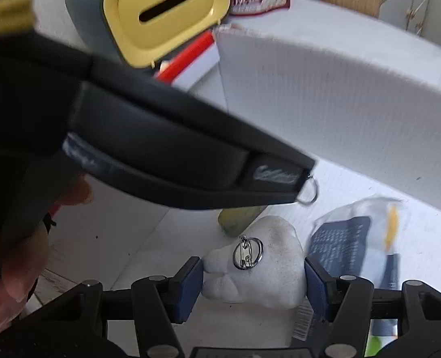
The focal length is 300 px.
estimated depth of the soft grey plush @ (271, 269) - 0.125 m
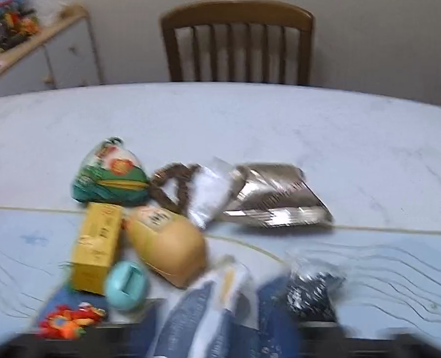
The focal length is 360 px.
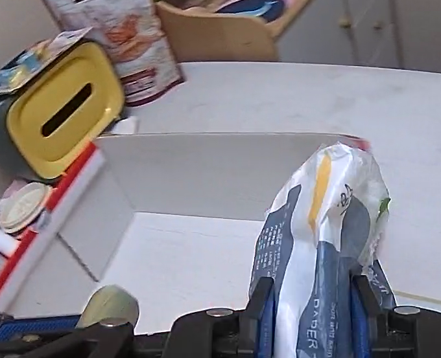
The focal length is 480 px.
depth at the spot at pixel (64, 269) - 0.447 m
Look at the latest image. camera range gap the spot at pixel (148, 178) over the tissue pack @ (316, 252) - 0.379 m
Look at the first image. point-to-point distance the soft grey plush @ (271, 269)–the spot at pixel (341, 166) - 0.155 m
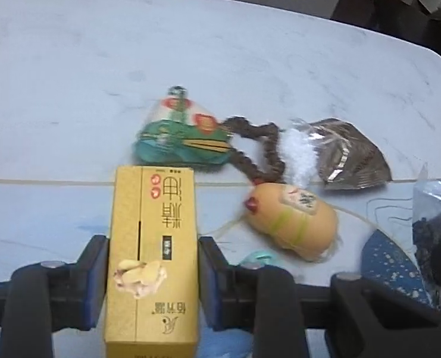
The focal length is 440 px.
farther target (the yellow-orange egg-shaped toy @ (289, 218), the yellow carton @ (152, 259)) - The yellow-orange egg-shaped toy
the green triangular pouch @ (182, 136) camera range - 0.347 m
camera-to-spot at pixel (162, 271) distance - 0.145 m
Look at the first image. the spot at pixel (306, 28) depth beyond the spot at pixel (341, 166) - 0.132 m
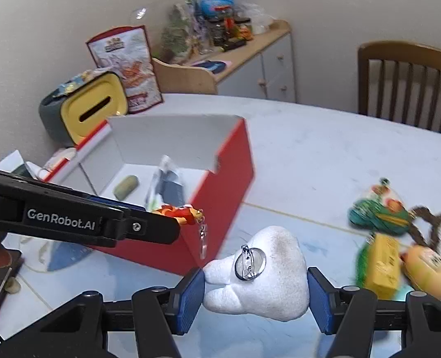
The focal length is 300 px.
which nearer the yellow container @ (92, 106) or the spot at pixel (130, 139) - The spot at pixel (130, 139)
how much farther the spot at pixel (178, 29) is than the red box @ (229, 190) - 0.541 m
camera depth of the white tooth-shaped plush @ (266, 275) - 0.126 m
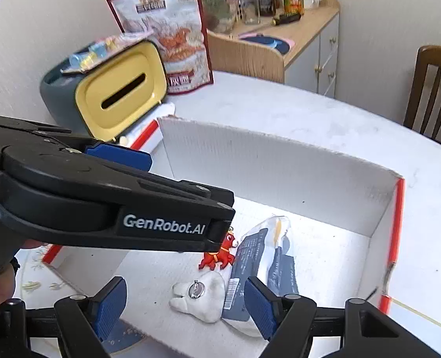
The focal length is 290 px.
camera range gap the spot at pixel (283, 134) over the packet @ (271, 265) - 0.208 m
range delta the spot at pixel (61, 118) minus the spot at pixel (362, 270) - 0.146 m
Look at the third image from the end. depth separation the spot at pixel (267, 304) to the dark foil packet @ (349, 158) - 0.302 m
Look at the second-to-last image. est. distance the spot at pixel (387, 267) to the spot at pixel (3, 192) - 0.337 m
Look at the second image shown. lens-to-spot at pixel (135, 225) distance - 0.280 m
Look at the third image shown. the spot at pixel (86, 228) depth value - 0.475 m
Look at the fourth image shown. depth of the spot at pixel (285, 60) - 0.522 m
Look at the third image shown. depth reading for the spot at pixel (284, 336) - 0.107 m
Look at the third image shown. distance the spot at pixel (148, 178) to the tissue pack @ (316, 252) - 0.392 m
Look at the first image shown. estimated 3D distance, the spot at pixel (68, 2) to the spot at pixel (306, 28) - 0.330 m
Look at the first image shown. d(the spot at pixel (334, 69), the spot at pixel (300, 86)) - 0.033 m
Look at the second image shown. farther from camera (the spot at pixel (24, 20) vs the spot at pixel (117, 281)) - The spot at pixel (24, 20)
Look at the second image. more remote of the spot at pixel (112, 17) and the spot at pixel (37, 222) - The spot at pixel (112, 17)
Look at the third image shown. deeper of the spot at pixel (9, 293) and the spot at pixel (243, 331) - The spot at pixel (9, 293)
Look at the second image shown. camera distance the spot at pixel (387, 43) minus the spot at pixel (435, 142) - 0.652 m
